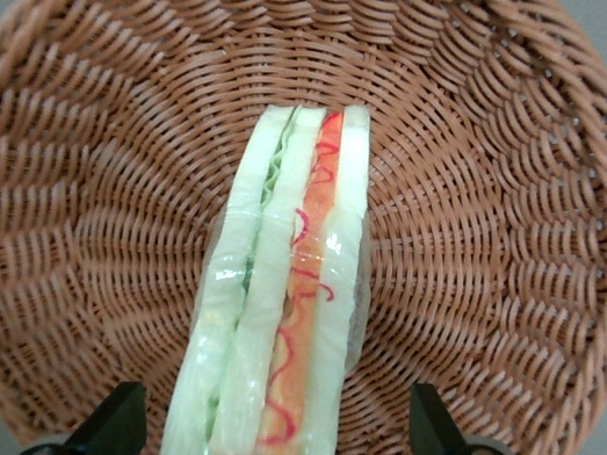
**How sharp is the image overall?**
Somewhat soft and slightly blurry

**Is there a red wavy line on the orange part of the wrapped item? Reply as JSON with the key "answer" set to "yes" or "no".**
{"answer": "yes"}

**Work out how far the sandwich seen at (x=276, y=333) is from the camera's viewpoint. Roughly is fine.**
approximately 134 millimetres

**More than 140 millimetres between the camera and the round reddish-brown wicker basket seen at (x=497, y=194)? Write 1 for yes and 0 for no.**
1

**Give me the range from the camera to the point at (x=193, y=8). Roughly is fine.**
approximately 200 millimetres

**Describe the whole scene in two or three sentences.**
A toy-like sandwich in clear plastic wrap lies inside a round, brown woven basket. It has pale bread-like layers with an orange strip marked by a red squiggle, and a thin green frilly layer. Two dark gripper tips show at the bottom of the view.

